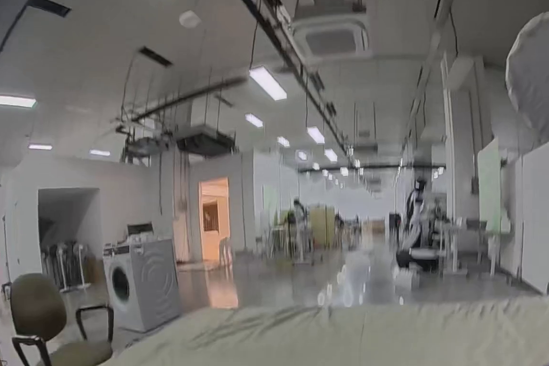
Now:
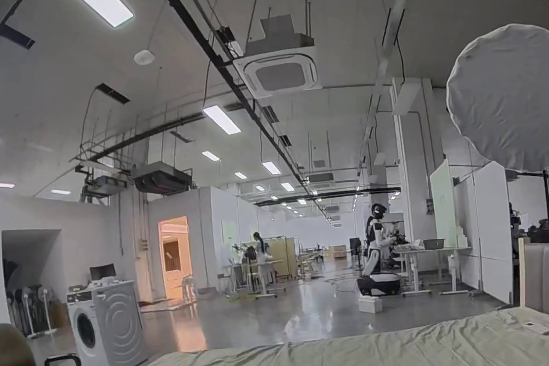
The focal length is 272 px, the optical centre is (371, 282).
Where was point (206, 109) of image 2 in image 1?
[252, 72]
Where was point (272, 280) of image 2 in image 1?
[310, 248]
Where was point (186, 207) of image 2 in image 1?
[228, 170]
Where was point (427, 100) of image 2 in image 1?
[478, 78]
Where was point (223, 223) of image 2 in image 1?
[264, 188]
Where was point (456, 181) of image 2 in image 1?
[503, 163]
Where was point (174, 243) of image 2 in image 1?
[214, 205]
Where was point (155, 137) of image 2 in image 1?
[199, 100]
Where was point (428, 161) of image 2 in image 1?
[475, 140]
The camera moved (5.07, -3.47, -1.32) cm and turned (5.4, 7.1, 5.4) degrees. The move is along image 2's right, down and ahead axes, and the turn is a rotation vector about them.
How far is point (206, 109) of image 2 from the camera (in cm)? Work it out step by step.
Match in image 1: (252, 72)
Lens distortion: too large to triangulate
Depth: about 326.0 cm
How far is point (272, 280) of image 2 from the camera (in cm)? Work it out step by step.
Match in image 1: (310, 248)
Lens distortion: small
Without the rotation = (310, 248) rotated by (-5.4, -7.1, -5.4) degrees = (272, 281)
Shift in y = 281 - 280 = 1 px, too small to triangulate
Depth: about 670.5 cm
